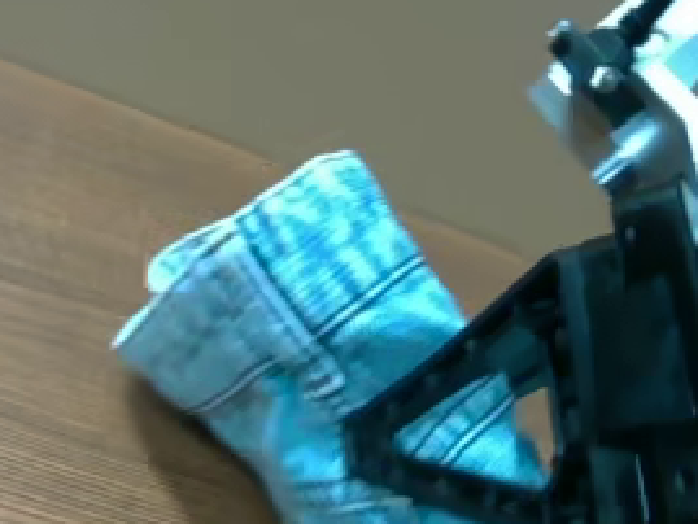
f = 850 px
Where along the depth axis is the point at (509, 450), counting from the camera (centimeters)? Approximately 21.4 cm.
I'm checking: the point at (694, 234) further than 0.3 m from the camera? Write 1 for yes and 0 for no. 0
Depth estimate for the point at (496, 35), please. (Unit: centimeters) It's roughly 56.8 cm from the lens.
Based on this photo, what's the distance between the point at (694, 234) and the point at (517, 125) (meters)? Roughly 0.459 m in a straight line.
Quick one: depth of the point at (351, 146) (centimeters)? The point at (351, 146) sits about 61.4 cm away.
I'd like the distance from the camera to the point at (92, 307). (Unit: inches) Close to 15.4 in.
